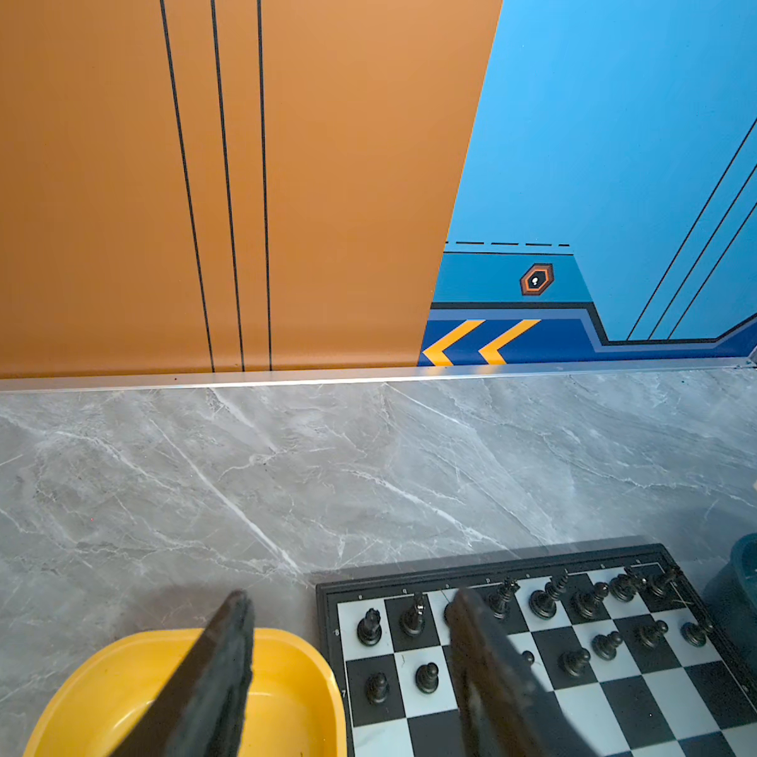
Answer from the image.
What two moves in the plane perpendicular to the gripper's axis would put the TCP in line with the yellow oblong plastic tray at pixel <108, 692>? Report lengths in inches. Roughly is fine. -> The gripper should go 6 in to the left and 8 in down.
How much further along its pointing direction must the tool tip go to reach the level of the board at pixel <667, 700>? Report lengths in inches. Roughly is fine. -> Something like 4 in.
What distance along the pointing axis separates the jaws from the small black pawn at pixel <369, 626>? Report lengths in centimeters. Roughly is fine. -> Close to 13 cm.
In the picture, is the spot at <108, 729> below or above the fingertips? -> In the picture, the spot at <108, 729> is below the fingertips.
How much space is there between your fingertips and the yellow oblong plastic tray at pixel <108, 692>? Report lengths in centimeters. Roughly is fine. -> Roughly 26 cm.
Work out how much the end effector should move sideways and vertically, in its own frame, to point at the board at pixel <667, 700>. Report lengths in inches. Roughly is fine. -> The in-plane displacement from the gripper axis to the board at pixel <667, 700> amounts to 9 in to the right and 9 in down.
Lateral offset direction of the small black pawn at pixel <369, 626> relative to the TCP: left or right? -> From what I can see, right.
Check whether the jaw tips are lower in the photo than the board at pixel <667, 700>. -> No.
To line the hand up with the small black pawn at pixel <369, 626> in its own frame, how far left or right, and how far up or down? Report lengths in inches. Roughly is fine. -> The in-plane displacement from the gripper axis to the small black pawn at pixel <369, 626> amounts to 1 in to the right and 8 in down.
